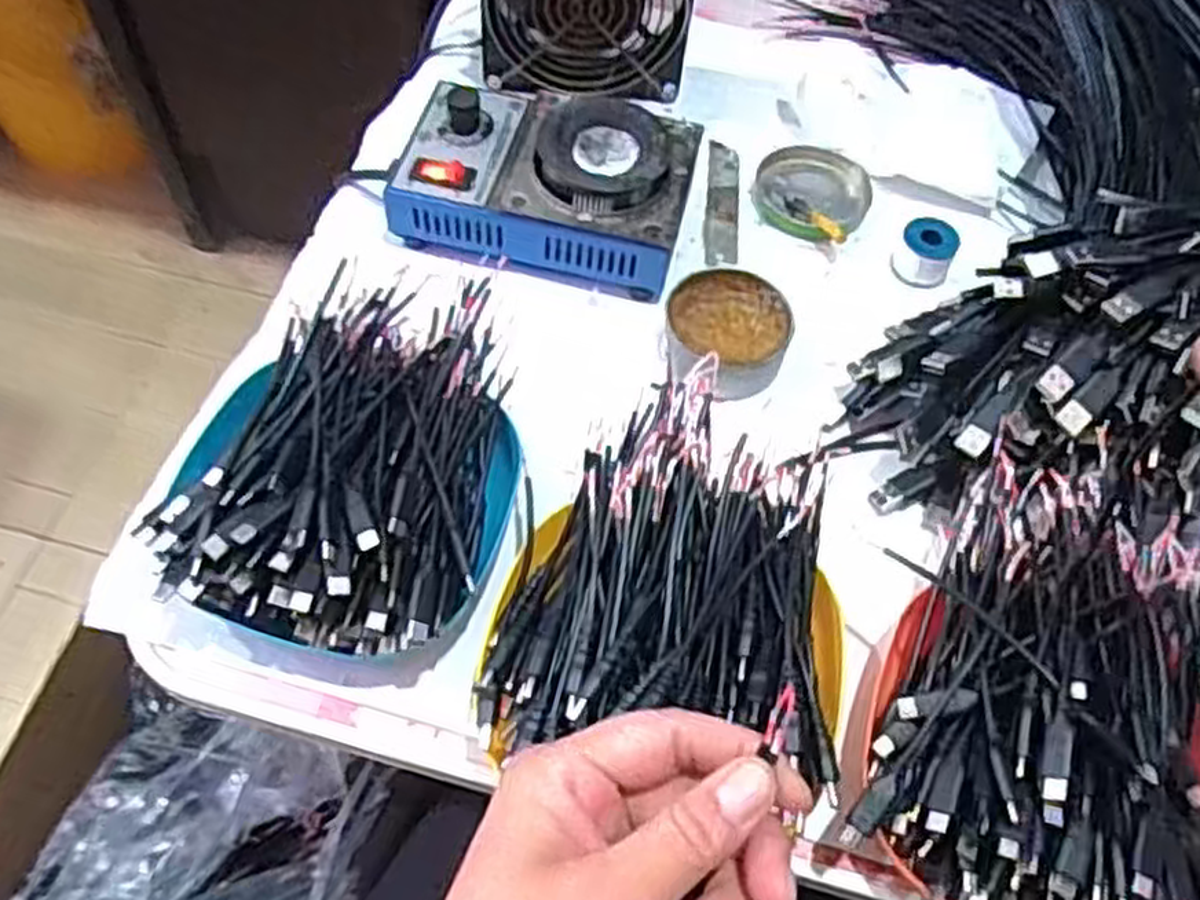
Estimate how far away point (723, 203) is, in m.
0.580
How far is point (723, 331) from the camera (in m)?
0.505
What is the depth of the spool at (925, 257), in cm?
55.0
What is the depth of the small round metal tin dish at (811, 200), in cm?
58.2
